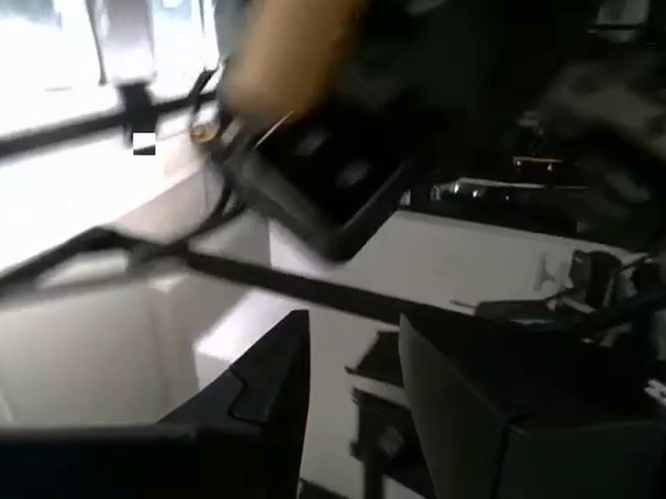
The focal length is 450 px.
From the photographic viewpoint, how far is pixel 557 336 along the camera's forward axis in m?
0.601

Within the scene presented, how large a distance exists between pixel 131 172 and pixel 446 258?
235.6 cm

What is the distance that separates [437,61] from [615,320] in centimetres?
55.1

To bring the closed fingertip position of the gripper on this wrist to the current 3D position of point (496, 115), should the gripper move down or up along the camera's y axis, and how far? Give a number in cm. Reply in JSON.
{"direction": "up", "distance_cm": 5.9}

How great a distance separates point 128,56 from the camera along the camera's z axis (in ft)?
6.400

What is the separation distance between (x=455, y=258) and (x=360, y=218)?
11.270 ft

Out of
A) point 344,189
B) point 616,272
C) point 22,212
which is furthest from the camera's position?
point 616,272

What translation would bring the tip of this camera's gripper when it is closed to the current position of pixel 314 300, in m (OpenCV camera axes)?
(-0.037, 0.062, 0.602)

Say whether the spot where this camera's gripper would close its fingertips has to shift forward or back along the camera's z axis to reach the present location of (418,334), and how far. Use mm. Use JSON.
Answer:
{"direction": "back", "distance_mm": 20}

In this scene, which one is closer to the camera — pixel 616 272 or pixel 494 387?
pixel 494 387

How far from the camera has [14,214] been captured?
140.3 cm

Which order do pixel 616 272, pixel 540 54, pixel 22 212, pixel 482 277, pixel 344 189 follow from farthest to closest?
pixel 482 277
pixel 616 272
pixel 22 212
pixel 344 189
pixel 540 54

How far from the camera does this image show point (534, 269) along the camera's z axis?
10.499 feet

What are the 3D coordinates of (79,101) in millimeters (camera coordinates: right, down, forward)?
(-750, -437, 1292)

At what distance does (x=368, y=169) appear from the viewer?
160 millimetres

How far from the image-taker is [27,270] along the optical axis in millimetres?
693

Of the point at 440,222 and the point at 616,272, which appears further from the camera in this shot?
the point at 440,222

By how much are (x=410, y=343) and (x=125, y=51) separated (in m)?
2.245

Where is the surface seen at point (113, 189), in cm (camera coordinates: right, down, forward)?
(-96.1, -26.4, 191.8)

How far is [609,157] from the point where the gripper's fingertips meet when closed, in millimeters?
94

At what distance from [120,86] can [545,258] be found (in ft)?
9.406

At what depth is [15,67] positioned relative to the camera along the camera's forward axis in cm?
152.1

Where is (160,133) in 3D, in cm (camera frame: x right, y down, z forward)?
(-62.9, -42.1, 160.3)

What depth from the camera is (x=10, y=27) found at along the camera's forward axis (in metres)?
1.481

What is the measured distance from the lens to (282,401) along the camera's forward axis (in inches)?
2.54

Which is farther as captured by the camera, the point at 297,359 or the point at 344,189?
the point at 344,189
